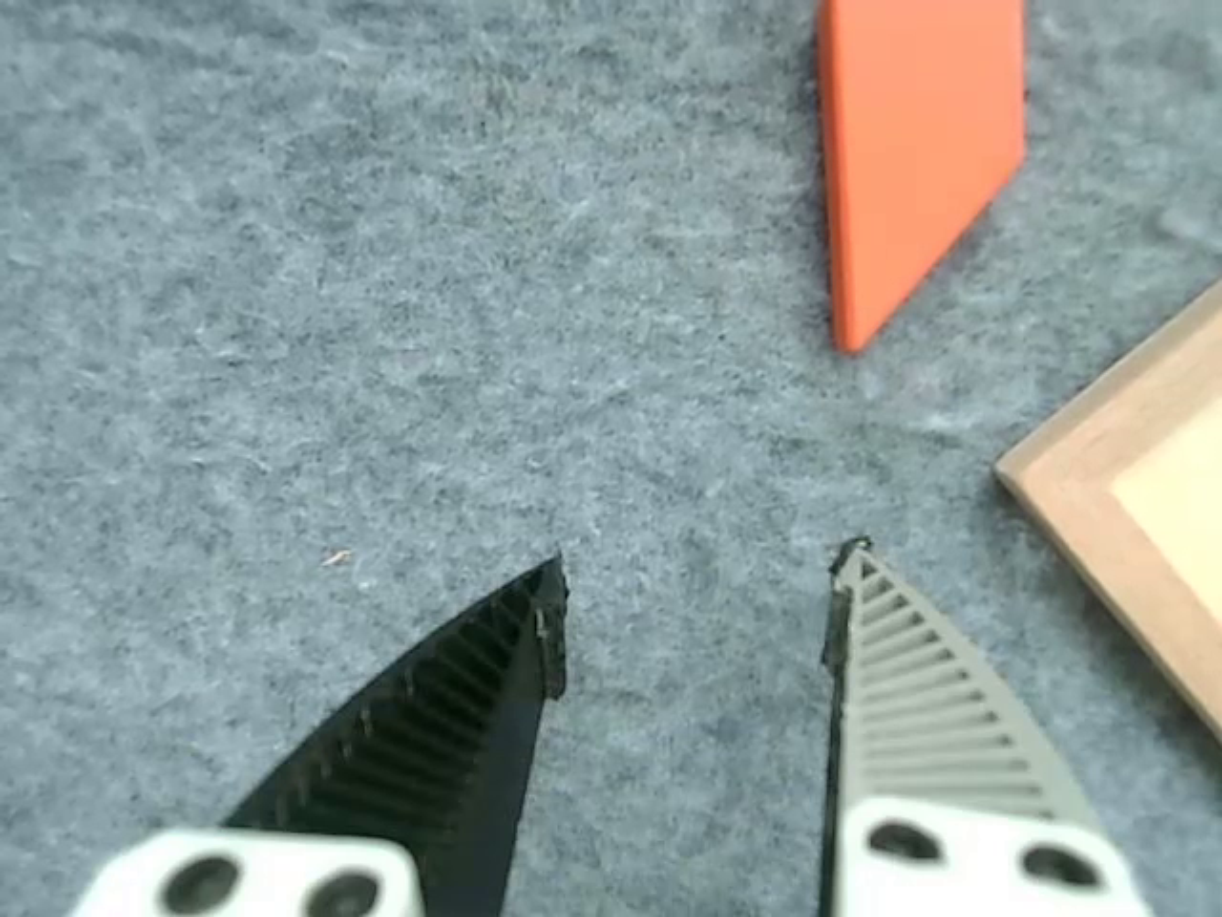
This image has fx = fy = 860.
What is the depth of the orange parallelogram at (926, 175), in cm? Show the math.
Real size: about 2.4 cm
Opposite edges: (827, 175), (1009, 175)
Size in pixels = 1009 - 827 = 182 px
Distance from the camera = focal length * real size / size in pixels = 860 * 2.4 / 182 = 11.3 cm
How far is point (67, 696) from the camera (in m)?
0.15
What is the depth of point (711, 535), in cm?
13.7
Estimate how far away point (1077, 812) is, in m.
0.07
